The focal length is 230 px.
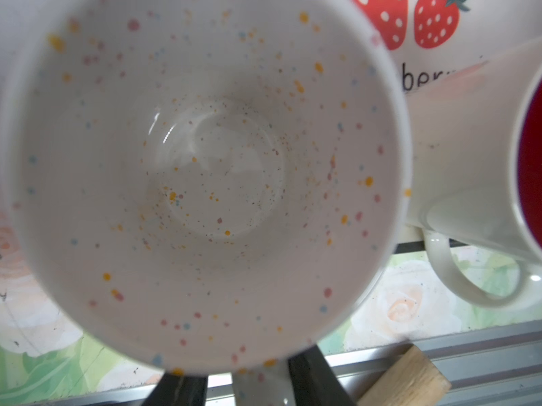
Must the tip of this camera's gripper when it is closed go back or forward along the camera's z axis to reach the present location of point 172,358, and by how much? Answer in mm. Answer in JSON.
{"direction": "back", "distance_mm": 42}

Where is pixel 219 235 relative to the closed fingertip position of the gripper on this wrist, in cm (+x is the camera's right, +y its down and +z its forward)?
(-2.1, -2.9, 4.2)

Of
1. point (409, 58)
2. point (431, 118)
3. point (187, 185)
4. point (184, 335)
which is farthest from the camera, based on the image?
point (409, 58)

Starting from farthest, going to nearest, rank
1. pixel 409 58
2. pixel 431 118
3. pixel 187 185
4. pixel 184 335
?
pixel 409 58
pixel 187 185
pixel 431 118
pixel 184 335

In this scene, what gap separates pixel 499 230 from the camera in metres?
0.09

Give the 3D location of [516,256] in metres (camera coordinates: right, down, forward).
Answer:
(0.095, 0.019, 0.100)

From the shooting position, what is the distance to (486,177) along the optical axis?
0.286 feet

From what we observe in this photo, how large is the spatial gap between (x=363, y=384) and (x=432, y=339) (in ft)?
0.21

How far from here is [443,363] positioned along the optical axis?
20.4 cm

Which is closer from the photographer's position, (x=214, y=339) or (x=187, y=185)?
(x=214, y=339)

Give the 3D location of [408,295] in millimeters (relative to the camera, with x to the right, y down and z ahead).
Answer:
(103, 66, 187)

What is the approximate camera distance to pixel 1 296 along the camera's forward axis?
0.13 metres

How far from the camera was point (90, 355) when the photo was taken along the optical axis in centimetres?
14.4

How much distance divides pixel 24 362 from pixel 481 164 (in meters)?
0.26

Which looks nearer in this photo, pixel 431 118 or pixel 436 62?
pixel 431 118

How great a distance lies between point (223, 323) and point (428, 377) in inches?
6.99

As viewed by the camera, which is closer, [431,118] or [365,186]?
[365,186]

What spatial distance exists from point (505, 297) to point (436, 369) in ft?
0.27

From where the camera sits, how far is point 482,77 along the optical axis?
3.70 inches

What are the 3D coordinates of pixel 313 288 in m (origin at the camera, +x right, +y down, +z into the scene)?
(0.012, 0.023, 0.070)

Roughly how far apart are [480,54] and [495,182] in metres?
0.14

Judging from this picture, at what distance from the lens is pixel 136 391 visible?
16.8cm

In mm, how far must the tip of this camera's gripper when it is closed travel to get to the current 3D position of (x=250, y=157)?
83

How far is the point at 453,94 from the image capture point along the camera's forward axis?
102 millimetres

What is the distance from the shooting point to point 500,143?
0.270ft

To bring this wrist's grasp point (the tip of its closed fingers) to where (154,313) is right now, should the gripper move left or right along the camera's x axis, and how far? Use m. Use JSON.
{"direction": "left", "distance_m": 0.021}

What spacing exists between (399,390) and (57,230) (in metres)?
0.22
